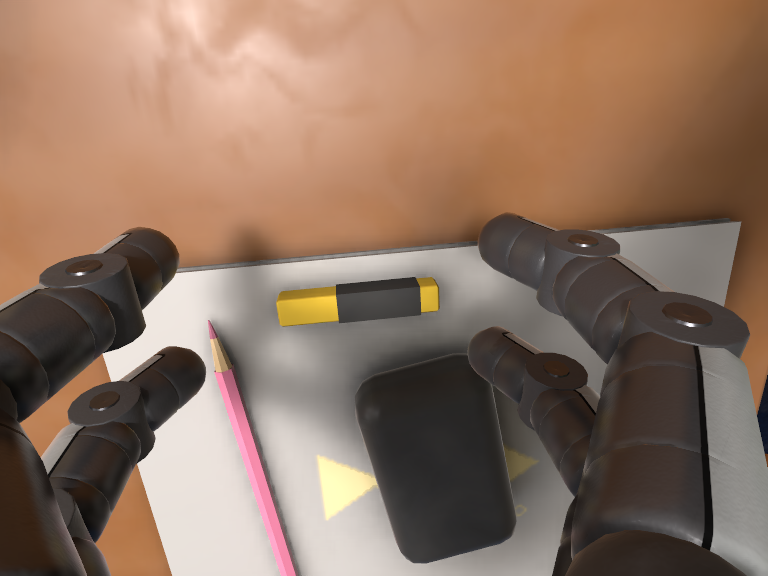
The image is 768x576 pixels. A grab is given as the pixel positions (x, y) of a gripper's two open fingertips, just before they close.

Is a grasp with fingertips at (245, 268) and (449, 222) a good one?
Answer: No

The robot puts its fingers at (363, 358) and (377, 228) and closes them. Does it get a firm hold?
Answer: Yes

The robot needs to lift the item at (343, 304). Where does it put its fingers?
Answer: [[355, 257], [362, 336]]

